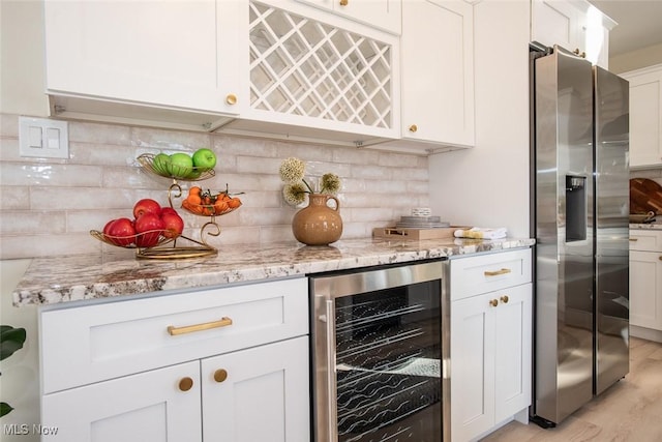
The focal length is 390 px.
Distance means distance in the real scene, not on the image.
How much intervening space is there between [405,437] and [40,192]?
61.5 inches

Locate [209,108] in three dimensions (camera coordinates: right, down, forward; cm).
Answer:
(-41, -38, 131)

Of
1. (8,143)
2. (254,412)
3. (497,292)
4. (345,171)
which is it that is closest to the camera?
(254,412)

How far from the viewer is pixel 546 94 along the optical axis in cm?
183

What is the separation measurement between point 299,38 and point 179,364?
1.28 m

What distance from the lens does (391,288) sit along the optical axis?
4.38ft

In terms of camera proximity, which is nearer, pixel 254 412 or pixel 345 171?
pixel 254 412

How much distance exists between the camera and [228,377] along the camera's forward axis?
1.00 metres

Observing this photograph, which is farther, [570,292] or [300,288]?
[570,292]

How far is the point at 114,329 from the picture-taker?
2.83 feet

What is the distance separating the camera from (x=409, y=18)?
183 cm

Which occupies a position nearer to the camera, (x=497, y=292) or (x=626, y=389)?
(x=497, y=292)

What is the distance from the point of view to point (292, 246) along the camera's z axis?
1.63 m

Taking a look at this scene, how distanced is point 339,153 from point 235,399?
1344 mm

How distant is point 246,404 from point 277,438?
0.15m

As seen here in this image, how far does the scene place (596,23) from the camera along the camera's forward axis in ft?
7.59

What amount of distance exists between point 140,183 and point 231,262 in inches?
23.5

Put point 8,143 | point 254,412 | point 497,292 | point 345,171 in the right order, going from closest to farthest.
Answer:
point 254,412, point 8,143, point 497,292, point 345,171

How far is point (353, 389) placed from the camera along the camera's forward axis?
50.7 inches

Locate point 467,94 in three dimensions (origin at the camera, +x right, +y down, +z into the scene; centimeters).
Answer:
(74, -68, 209)

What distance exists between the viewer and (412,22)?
72.4 inches

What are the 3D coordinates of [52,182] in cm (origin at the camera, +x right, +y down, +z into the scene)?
(-95, -13, 132)

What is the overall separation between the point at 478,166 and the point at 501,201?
0.79ft
